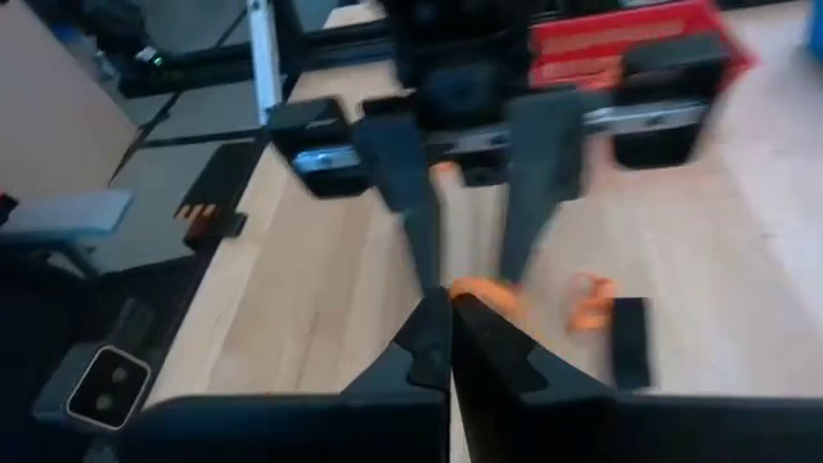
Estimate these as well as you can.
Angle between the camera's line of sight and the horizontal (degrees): 49°
